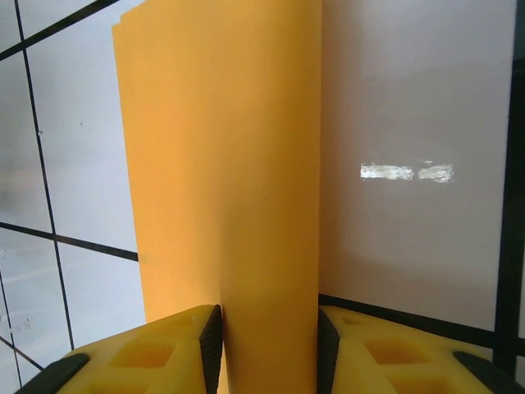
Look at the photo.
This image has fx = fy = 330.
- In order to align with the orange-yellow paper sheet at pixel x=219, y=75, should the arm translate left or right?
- Left
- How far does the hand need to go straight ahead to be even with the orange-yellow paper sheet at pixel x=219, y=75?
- 20 millimeters
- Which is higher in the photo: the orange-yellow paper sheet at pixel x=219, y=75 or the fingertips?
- The orange-yellow paper sheet at pixel x=219, y=75
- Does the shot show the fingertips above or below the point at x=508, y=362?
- Above
